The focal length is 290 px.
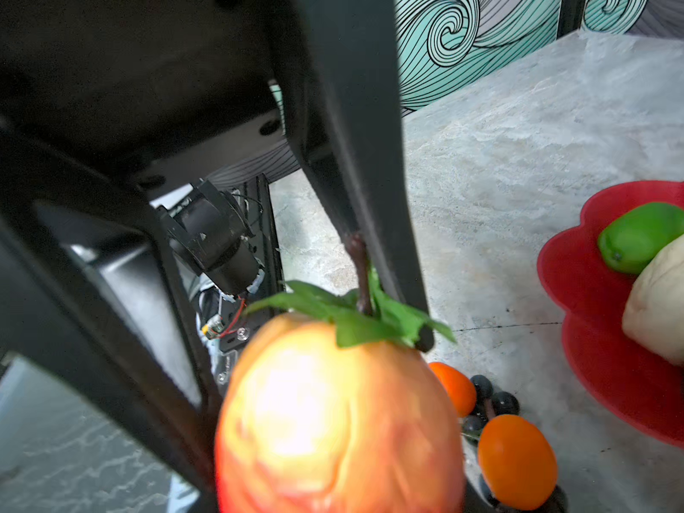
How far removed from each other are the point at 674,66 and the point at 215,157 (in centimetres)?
66.7

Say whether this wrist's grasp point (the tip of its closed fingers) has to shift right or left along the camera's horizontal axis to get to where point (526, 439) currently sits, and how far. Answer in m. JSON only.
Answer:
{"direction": "right", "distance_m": 0.104}

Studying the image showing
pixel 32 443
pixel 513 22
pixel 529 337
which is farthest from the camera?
pixel 513 22

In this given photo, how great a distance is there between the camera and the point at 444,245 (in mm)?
355

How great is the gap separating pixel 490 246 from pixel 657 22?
1.810 feet

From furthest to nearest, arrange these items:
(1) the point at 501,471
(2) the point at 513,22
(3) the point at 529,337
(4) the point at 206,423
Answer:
(2) the point at 513,22, (3) the point at 529,337, (1) the point at 501,471, (4) the point at 206,423

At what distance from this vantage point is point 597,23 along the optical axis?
58.7 centimetres

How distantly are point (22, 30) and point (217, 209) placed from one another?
11.49 inches

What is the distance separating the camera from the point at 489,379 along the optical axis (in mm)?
249

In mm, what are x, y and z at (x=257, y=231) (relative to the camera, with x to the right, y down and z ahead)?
(-143, -40, 490)

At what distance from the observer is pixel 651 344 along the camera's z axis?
20.3 cm

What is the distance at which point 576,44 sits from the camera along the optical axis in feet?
1.84

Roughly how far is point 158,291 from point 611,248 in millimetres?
315

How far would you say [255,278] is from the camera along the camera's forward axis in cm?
40.2

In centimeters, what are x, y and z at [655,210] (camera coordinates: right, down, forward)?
(24.6, -3.5, 23.1)

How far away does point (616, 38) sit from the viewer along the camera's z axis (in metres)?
0.53

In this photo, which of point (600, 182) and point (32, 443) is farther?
point (32, 443)

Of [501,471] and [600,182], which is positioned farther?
[600,182]

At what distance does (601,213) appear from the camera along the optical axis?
0.862 feet

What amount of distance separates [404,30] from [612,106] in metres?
0.37

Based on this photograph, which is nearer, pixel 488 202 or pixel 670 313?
pixel 670 313

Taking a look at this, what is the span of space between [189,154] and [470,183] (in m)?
0.40

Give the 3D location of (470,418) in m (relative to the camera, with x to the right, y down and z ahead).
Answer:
(0.093, 0.110, 0.214)

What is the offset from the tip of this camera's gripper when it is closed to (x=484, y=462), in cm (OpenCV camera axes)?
(8.2, 5.9, 7.0)

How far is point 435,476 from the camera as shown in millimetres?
45

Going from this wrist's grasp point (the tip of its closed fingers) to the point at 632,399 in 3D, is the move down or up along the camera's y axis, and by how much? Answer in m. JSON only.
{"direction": "down", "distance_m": 0.033}

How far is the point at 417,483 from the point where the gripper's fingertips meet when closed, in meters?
0.06
